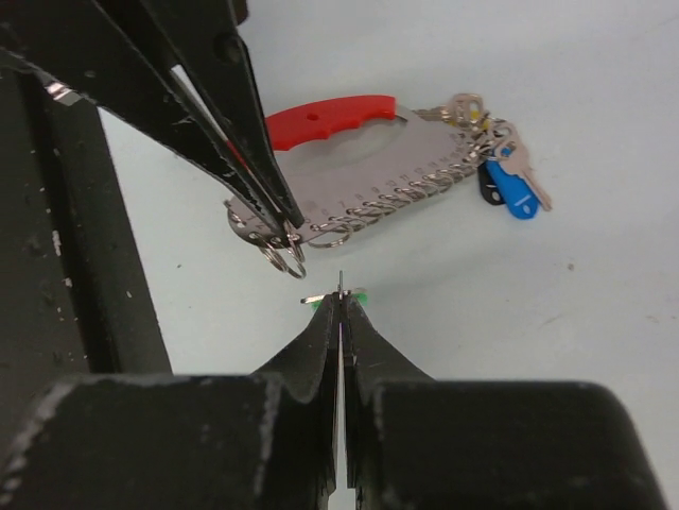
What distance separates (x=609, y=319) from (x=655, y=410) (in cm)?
5.9

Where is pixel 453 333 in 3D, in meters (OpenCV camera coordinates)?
(0.065, 0.045, 0.247)

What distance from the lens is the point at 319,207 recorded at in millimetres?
202

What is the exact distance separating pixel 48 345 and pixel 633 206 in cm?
36.5

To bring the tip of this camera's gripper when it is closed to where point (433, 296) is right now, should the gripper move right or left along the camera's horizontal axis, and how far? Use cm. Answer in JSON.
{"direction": "right", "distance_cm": 5.5}

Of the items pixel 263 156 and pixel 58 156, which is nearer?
pixel 263 156

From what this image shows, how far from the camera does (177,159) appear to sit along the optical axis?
25.3 centimetres

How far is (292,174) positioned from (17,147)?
16.5cm

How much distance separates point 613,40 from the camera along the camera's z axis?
27.8cm

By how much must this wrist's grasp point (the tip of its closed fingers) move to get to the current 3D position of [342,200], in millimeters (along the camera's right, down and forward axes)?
(0, -45, 57)

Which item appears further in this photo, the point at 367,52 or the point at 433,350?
the point at 367,52

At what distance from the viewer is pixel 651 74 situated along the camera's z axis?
276 millimetres

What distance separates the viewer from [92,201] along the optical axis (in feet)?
0.84

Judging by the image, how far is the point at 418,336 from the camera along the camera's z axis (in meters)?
0.25

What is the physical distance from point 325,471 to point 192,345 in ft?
0.65

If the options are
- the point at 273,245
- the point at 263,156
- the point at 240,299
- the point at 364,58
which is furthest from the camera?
the point at 364,58

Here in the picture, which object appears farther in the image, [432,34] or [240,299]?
[432,34]

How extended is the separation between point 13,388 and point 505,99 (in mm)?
341

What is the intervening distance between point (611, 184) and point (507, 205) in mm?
73

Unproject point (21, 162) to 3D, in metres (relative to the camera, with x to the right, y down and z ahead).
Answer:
(-0.193, -0.057, 0.245)

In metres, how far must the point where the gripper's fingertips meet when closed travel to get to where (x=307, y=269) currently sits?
0.10

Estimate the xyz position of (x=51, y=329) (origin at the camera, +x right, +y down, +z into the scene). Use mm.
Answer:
(-168, 41, 235)

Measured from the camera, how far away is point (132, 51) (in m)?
0.10

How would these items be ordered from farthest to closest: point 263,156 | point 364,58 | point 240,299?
1. point 364,58
2. point 240,299
3. point 263,156

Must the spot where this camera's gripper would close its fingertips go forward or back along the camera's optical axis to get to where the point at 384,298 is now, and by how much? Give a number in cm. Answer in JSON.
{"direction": "forward", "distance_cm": 9.8}

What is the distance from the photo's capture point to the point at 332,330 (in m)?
0.11

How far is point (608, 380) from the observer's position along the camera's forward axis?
247 millimetres
